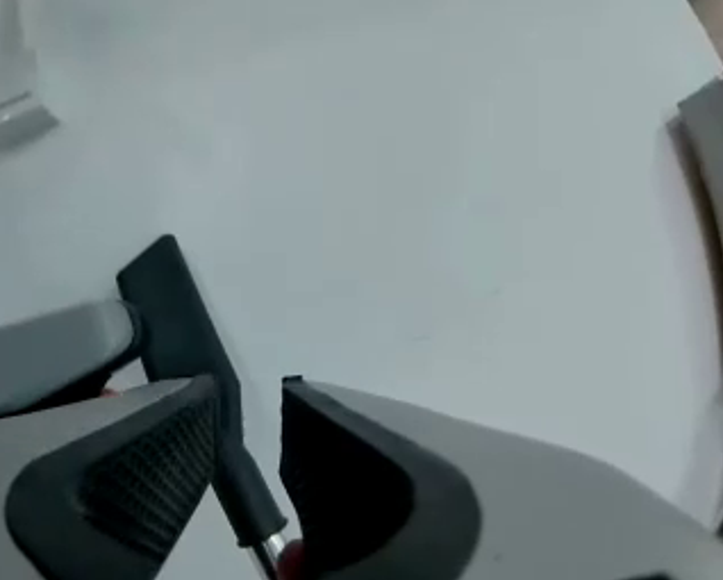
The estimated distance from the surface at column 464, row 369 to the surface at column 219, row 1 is fifty-three centimetres.
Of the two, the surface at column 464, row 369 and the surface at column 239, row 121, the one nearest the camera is the surface at column 239, row 121.
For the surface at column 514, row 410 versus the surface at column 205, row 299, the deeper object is the surface at column 514, row 410.
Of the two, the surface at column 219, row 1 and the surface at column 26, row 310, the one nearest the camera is the surface at column 26, row 310.
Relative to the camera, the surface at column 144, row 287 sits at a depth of twenty-seven centimetres.
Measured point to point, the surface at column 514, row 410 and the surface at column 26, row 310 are fifty-six centimetres apart.
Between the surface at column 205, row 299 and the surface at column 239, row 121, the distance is nineteen centimetres.
